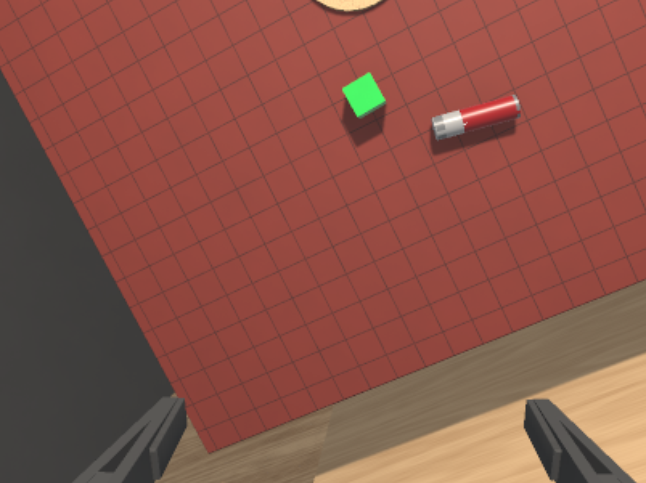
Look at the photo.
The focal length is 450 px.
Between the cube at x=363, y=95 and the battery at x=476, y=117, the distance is 3 inches.
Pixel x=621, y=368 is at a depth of 21 inches.
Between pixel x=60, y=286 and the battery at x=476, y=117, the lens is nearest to the battery at x=476, y=117.
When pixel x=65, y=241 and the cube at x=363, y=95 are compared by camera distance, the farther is pixel x=65, y=241.
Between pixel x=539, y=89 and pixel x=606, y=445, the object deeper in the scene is pixel x=606, y=445.
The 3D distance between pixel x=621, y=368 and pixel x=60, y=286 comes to 28 inches.
